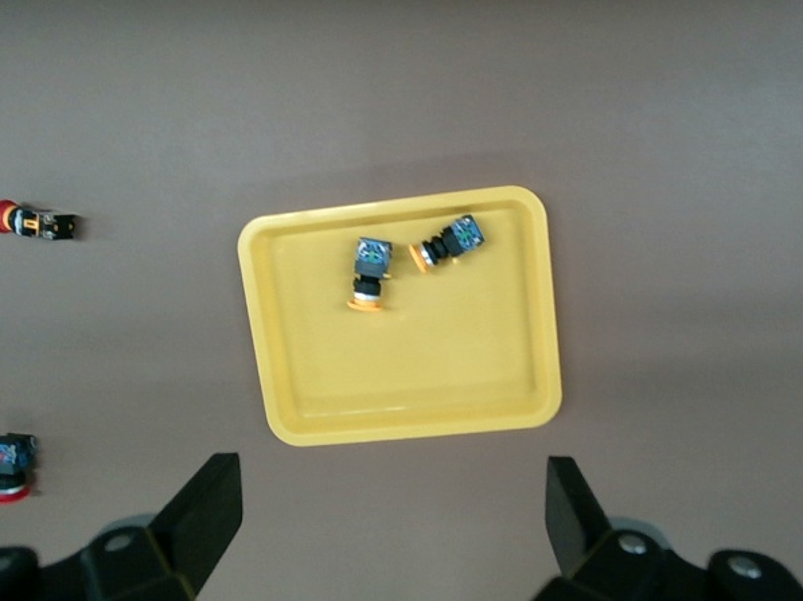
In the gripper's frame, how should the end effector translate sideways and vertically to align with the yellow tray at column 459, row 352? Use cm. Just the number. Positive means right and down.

(4.4, 7.3)

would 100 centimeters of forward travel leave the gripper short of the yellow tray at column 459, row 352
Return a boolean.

False

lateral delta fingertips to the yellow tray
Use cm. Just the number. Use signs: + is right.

4.4

